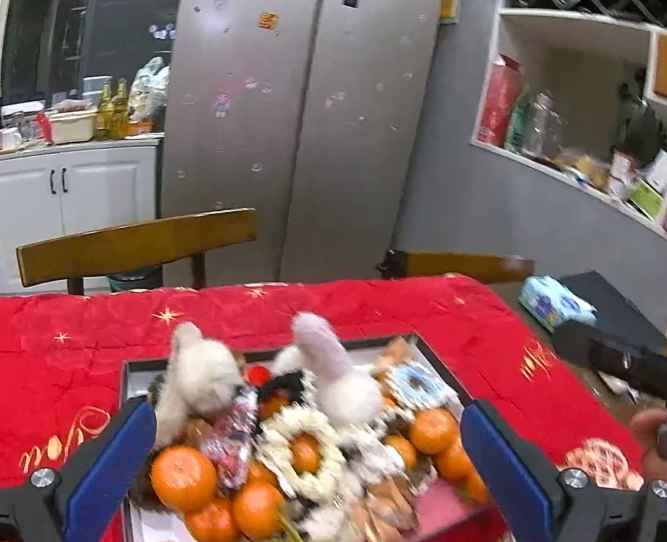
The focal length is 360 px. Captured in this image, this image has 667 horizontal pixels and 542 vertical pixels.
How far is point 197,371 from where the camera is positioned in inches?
9.00

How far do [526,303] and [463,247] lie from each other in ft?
1.957

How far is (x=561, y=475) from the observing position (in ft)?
0.208

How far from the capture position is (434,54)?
1212 mm

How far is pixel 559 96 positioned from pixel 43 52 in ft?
7.572

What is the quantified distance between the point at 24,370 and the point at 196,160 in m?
0.911

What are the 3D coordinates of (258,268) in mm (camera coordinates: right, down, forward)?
(-273, -9, 1308)

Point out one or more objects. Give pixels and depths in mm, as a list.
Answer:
- heaped container (431, 356): 379 mm

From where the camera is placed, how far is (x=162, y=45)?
1.402 m

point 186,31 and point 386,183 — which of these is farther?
point 386,183

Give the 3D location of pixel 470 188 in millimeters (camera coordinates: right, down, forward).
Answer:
(469, -285, 1157)

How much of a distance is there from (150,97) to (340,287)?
4.491ft

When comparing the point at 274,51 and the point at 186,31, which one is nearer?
the point at 186,31

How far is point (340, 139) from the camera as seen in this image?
119.6cm

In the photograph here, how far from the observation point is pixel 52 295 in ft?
1.246

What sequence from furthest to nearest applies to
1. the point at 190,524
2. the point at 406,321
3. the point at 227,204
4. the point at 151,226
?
the point at 227,204, the point at 151,226, the point at 406,321, the point at 190,524

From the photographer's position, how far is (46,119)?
113.0 cm

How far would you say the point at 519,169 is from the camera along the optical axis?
3.173 feet
